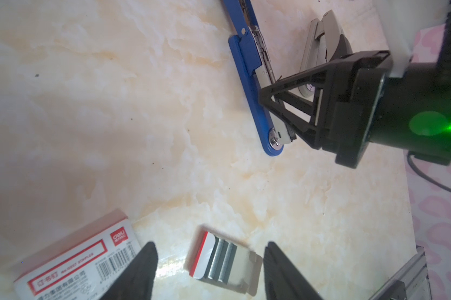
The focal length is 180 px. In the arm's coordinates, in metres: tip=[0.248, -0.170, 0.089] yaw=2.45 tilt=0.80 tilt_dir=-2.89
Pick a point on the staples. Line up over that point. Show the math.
Staples: at (222, 260)
Where the gripper would land: (160, 221)
Error right in the image ≈ 0.062 m
Error up in the image ≈ -0.042 m
Image right, in the arm's axes = (cos(yaw), sin(yaw)) = (cos(2.45), sin(2.45)) = (-0.770, 0.638)
Image up, in the arm's axes = (-sin(yaw), cos(yaw)) = (-0.638, -0.770)
Move = error right × image right + error up × image up = 0.062 × (-0.770, 0.638) + (-0.042) × (-0.638, -0.770) = (-0.021, 0.072) m
Target = tip + move = (0.248, -0.170) + (-0.021, 0.072) = (0.227, -0.098) m
Length of the move = √((-0.021)² + 0.072²) = 0.075 m
Lined up already (within 0.02 m)? 0.075 ≥ 0.02, so no
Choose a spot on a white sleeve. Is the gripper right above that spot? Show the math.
White sleeve: at (77, 267)
Where the gripper would land: (160, 221)
Error right in the image ≈ -0.059 m
Error up in the image ≈ -0.019 m
Image right, in the arm's axes = (cos(yaw), sin(yaw)) = (cos(2.45), sin(2.45)) = (-0.770, 0.638)
Image up, in the arm's axes = (-sin(yaw), cos(yaw)) = (-0.638, -0.770)
Move = error right × image right + error up × image up = -0.059 × (-0.770, 0.638) + (-0.019) × (-0.638, -0.770) = (0.058, -0.023) m
Target = tip + move = (0.248, -0.170) + (0.058, -0.023) = (0.306, -0.193) m
Length of the move = √(0.058² + (-0.023)²) = 0.062 m
Lined up (within 0.02 m)? 0.062 ≥ 0.02, so no
